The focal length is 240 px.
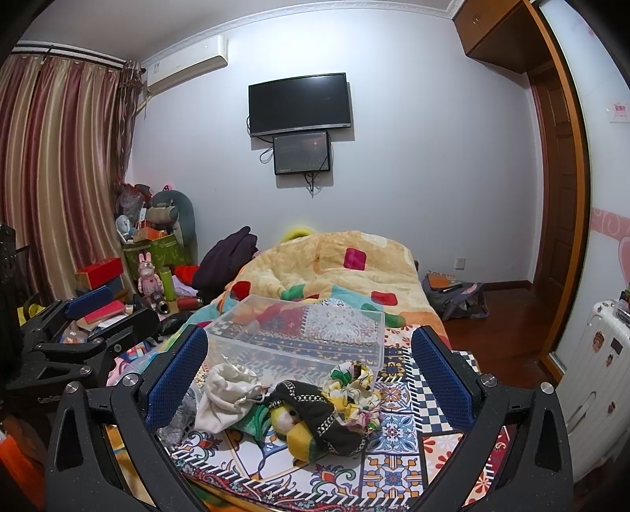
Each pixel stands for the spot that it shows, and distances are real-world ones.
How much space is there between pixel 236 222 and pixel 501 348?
205.3 cm

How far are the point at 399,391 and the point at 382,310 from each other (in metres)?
0.370

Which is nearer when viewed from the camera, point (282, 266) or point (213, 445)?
point (213, 445)

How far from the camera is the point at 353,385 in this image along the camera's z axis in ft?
0.775

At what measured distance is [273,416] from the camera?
8.90 inches

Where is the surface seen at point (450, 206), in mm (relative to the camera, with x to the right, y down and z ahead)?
(1059, -411, 1553)

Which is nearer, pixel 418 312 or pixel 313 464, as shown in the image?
pixel 313 464

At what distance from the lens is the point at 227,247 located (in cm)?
111.3

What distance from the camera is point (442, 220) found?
5.248 feet

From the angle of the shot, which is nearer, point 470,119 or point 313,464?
point 313,464

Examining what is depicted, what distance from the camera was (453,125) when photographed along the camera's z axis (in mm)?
1355

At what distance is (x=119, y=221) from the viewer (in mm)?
1621

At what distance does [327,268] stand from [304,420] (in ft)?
2.408

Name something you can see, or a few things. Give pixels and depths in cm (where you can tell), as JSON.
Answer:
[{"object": "clear plastic bin", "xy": [299, 339]}, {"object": "patterned bed cover", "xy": [397, 444], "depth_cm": 20.6}, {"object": "floral scrunchie", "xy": [354, 386], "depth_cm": 23.6}, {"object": "cream cloth pouch", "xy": [228, 394], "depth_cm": 22.4}]

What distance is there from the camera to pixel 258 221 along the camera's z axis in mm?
1818

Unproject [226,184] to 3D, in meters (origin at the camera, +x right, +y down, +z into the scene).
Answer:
(-0.637, -0.604, 1.760)

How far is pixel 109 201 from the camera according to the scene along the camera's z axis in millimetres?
1499

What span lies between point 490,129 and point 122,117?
10.392ft
